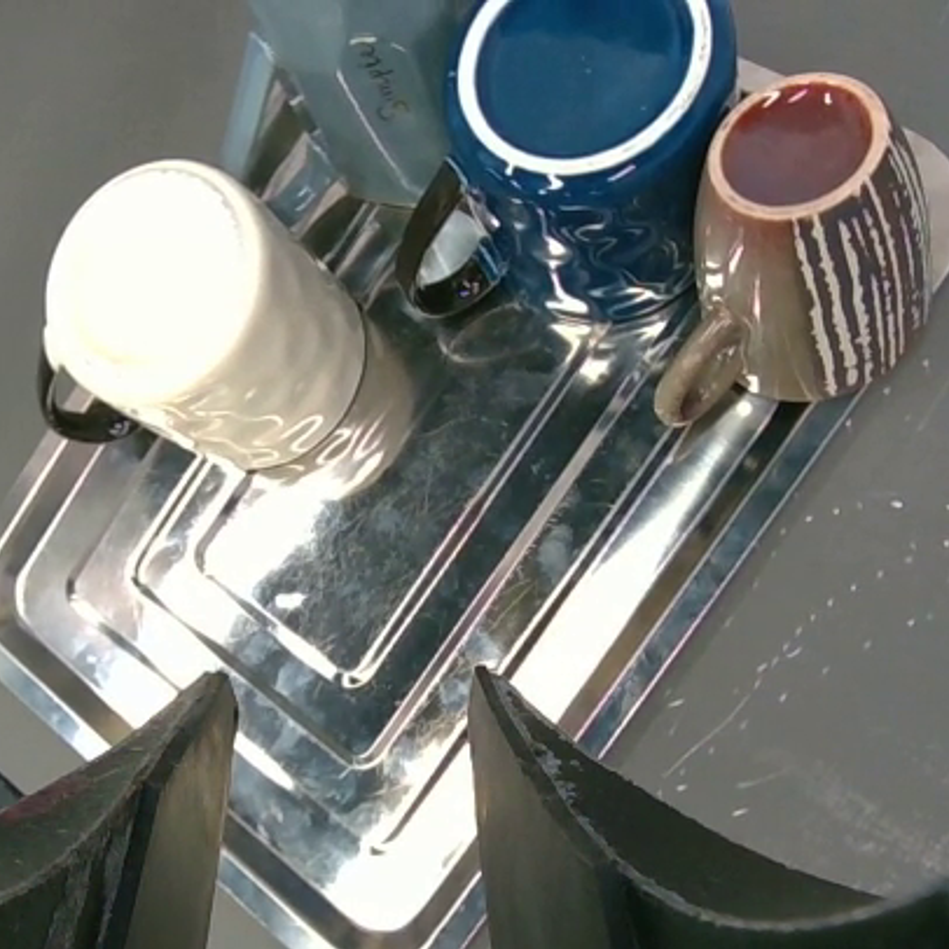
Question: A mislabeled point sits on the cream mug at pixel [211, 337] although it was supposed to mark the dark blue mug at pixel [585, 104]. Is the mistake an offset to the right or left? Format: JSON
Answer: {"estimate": "left"}

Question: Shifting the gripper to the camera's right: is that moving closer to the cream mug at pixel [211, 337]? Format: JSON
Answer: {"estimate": "no"}

